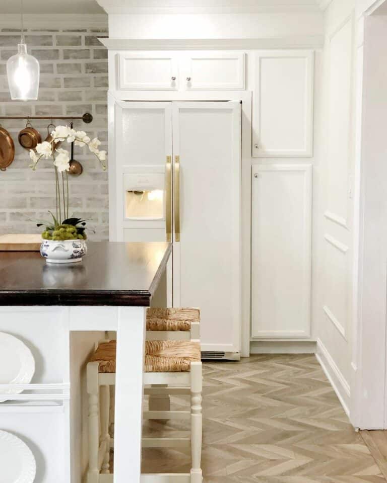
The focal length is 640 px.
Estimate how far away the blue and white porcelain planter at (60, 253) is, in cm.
269.3
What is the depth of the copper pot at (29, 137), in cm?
522.3
